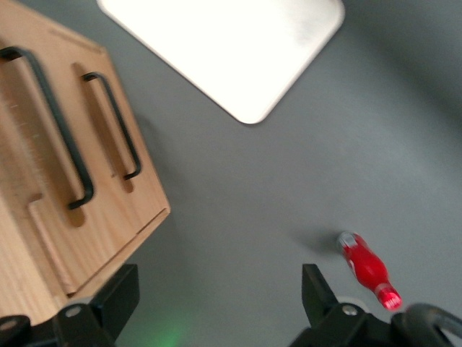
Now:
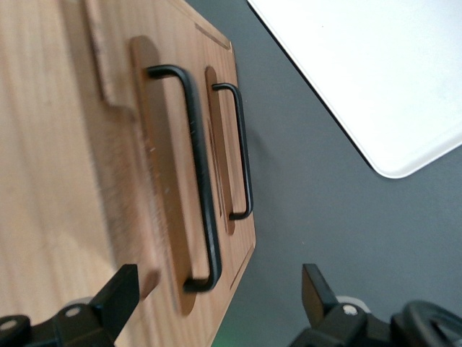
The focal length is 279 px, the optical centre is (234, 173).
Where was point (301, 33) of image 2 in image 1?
[156, 30]
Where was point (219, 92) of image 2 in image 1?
[91, 81]
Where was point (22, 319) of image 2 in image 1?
on the gripper
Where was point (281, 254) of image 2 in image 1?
[193, 212]
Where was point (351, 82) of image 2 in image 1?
[203, 59]
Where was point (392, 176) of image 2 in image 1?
[254, 121]
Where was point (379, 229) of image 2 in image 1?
[259, 167]
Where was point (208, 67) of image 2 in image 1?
[75, 63]
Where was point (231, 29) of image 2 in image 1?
[101, 37]
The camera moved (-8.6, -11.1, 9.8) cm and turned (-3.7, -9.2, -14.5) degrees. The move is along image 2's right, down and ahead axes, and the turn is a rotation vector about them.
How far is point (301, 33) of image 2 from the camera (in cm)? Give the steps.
In image 1: (156, 30)
Lens distortion: small
With the camera's turn undone = (156, 30) rotated by (3.7, 9.2, 14.5) degrees = (241, 0)
Disparity in x = 241 - 301 = -60 px
Pixels from centre = 241 - 234 = 7 px
Depth = (focal length · move right - pixels from centre · move ahead) / disparity = (279 · (-8.6) - 7 · 9.8) / (-60) = (-2399.4 - 68.6) / (-60) = -2468 / (-60) = 41.1 cm
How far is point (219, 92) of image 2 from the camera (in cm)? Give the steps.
In image 1: (91, 81)
Lens distortion: small
With the camera's turn undone = (91, 81) rotated by (3.7, 9.2, 14.5) degrees = (168, 40)
Disparity in y = 40 - 92 = -52 px
Pixels from centre = 40 - 173 = -133 px
Depth = (focal length · move down - pixels from centre · move ahead) / disparity = (279 · (-11.1) - (-133) · 9.8) / (-52) = (-3096.9 - (-1303.4)) / (-52) = -1793.5 / (-52) = 34.5 cm
